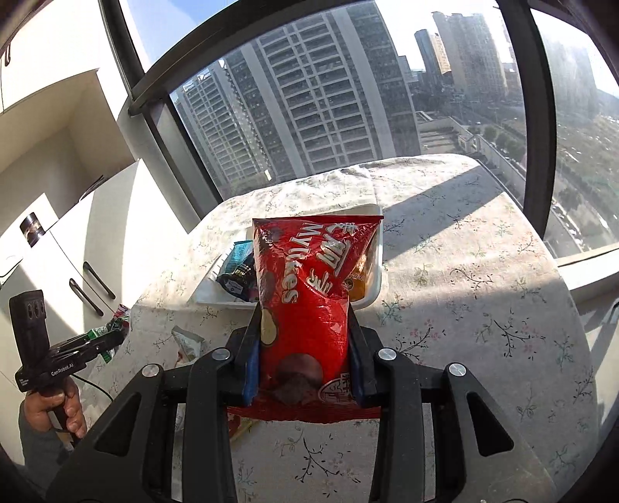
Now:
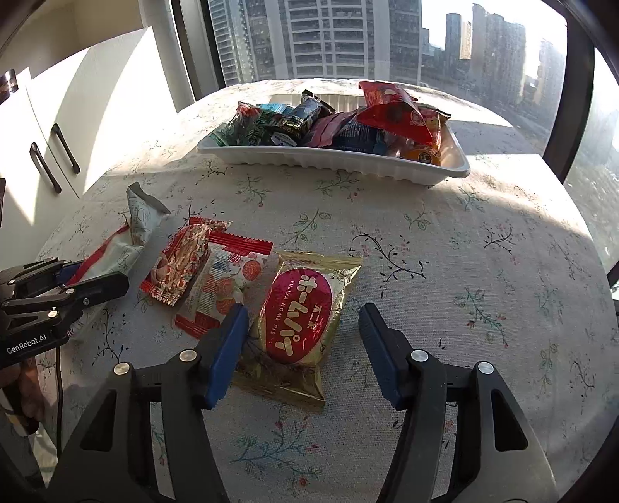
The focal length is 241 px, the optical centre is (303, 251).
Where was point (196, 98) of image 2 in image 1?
[200, 214]
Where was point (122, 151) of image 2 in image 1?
[147, 274]
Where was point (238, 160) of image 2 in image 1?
[223, 306]
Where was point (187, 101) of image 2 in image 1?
[192, 218]
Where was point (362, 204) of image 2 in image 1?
hidden
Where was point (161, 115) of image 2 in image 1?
[173, 236]
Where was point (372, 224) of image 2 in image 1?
hidden
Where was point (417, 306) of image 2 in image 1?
hidden
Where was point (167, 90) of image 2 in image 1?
[172, 212]
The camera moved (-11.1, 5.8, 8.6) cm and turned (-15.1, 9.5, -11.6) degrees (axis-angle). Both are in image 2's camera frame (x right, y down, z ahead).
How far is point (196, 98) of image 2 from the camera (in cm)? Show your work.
Match in image 1: (200, 214)
Lens distortion: too large to triangulate
Depth by eye ≈ 57.9 cm
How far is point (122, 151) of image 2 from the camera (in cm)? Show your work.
Match in image 1: (147, 274)
Lens distortion: too large to triangulate
Depth by eye ≈ 43.0 cm
